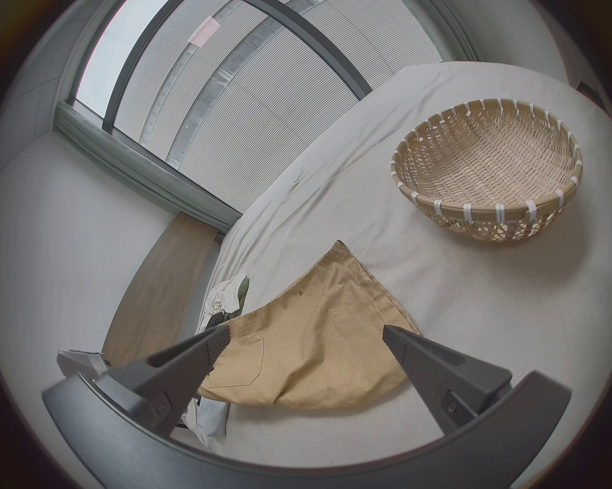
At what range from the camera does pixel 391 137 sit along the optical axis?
1.242 feet

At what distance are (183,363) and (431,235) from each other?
278 millimetres

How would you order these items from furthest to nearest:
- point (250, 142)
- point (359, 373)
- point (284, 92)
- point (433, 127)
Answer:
point (250, 142) > point (284, 92) > point (433, 127) > point (359, 373)

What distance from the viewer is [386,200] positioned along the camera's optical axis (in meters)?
0.297

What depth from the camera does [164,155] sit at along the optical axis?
1.019 metres

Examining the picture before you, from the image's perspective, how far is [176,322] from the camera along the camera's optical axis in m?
0.780

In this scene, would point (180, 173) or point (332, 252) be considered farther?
point (180, 173)

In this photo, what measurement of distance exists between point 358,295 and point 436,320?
117 mm

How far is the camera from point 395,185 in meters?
0.298

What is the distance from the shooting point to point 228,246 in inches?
43.53

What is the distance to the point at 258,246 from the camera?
26.47 inches

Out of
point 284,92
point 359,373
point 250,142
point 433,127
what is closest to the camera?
point 359,373

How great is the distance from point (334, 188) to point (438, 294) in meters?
0.384

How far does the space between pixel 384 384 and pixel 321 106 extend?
53.61 inches

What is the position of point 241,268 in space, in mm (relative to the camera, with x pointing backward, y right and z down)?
(-699, -280, 103)

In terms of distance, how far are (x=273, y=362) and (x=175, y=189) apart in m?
1.416

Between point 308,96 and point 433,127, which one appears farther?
point 308,96

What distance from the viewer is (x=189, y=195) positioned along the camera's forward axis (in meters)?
1.138

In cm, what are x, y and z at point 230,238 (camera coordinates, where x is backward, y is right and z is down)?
(-120.4, -56.9, -5.2)

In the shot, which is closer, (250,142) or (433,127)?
(433,127)

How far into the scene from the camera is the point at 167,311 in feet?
2.546

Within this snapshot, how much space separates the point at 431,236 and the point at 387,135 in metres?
0.375

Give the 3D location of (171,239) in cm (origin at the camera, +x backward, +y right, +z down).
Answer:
(-105.7, -102.4, -4.5)
